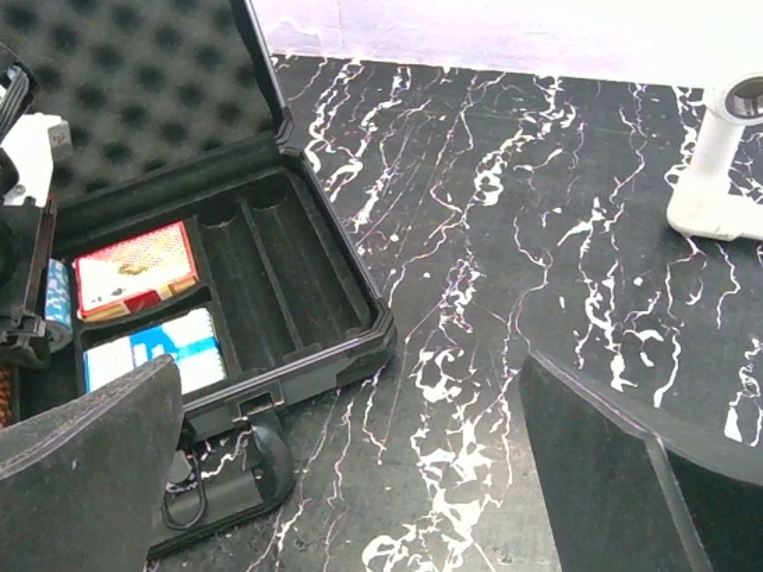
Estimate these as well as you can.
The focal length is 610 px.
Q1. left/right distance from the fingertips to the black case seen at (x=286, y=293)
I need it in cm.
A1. left: 5.0

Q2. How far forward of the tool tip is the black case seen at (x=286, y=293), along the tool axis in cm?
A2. 21.1

